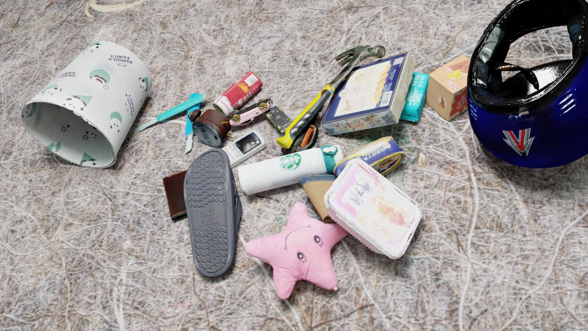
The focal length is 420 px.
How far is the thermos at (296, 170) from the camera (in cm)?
91.0
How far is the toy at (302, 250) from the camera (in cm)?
79.7
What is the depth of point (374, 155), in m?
0.855
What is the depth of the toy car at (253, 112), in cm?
103.9
